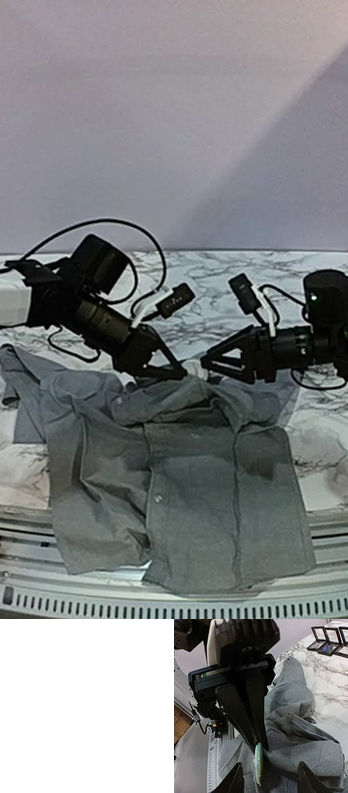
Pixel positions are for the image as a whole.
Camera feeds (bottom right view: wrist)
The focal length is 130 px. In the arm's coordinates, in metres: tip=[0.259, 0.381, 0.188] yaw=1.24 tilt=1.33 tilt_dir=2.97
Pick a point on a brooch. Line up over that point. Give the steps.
Brooch: pixel (258, 762)
Spot straight below the gripper: (318, 788)
Error right in the image ≈ -0.014 m
Error up in the image ≈ 0.010 m
Image right, in the arm's axes = (cos(yaw), sin(yaw)) = (cos(1.24), sin(1.24)) = (0.325, 0.946)
Image up, in the arm's axes = (-sin(yaw), cos(yaw)) = (-0.946, 0.325)
Move = error right · image right + error up · image up = -0.014 · (0.325, 0.946) + 0.010 · (-0.946, 0.325) = (-0.014, -0.010) m
Target = tip + move = (0.259, 0.381) + (-0.014, -0.010) = (0.245, 0.371) m
Distance to move = √((-0.014)² + (-0.010)²) = 0.017 m
Lined up already (within 0.02 m)? 0.017 < 0.02, so yes
